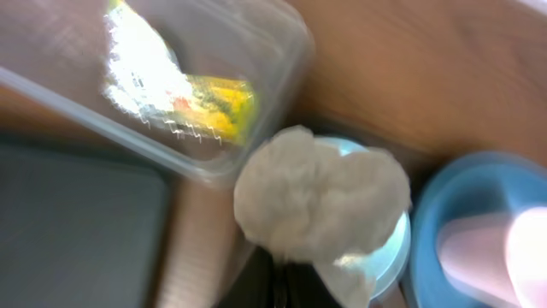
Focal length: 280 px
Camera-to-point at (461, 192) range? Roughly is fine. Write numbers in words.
twenty-eight centimetres

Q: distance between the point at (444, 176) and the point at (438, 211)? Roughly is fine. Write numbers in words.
four centimetres

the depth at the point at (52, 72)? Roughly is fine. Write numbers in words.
twenty-five centimetres

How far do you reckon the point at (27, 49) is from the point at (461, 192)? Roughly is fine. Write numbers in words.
forty-four centimetres

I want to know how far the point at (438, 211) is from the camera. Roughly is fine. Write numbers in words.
twenty-seven centimetres

